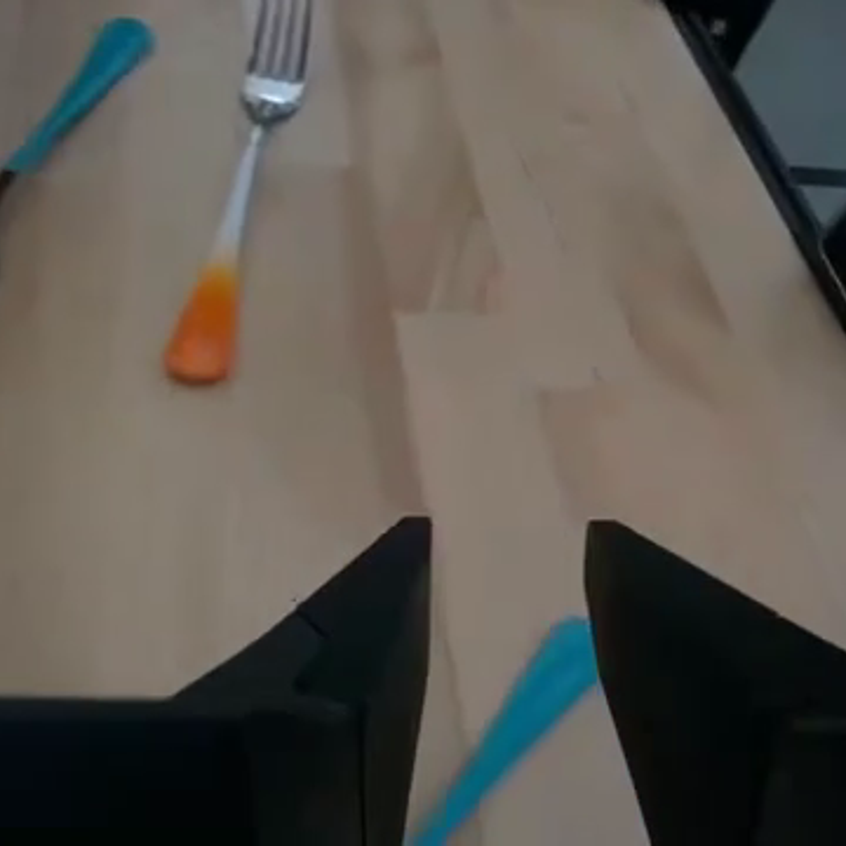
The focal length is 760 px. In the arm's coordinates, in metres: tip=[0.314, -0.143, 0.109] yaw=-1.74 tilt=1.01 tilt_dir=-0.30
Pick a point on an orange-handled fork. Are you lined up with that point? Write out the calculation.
Orange-handled fork: pixel (203, 341)
Where the gripper would land, going straight down: (399, 763)
Offset right in the picture ≈ -0.073 m
Offset up in the picture ≈ 0.123 m
Picture right, in the arm's axes = (cos(yaw), sin(yaw)) = (cos(-1.74), sin(-1.74)) = (-0.168, -0.986)
Picture up, in the arm's axes = (-sin(yaw), cos(yaw)) = (0.986, -0.168)
Move = offset right × picture right + offset up × picture up = -0.073 × (-0.168, -0.986) + 0.123 × (0.986, -0.168) = (0.134, 0.051) m
New position = tip + move = (0.314, -0.143) + (0.134, 0.051) = (0.448, -0.092) m
Length of the move = √(0.134² + 0.051²) = 0.143 m
Lined up (within 0.02 m)? 0.143 ≥ 0.02, so no
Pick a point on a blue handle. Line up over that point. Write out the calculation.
Blue handle: pixel (125, 38)
Where the gripper would land, going straight down: (399, 763)
Offset right in the picture ≈ -0.136 m
Offset up in the picture ≈ 0.280 m
Picture right, in the arm's axes = (cos(yaw), sin(yaw)) = (cos(-1.74), sin(-1.74)) = (-0.168, -0.986)
Picture up, in the arm's axes = (-sin(yaw), cos(yaw)) = (0.986, -0.168)
Move = offset right × picture right + offset up × picture up = -0.136 × (-0.168, -0.986) + 0.280 × (0.986, -0.168) = (0.299, 0.087) m
New position = tip + move = (0.314, -0.143) + (0.299, 0.087) = (0.613, -0.056) m
Length of the move = √(0.299² + 0.087²) = 0.311 m
Lined up to begin with (within 0.02 m)? 0.311 ≥ 0.02, so no
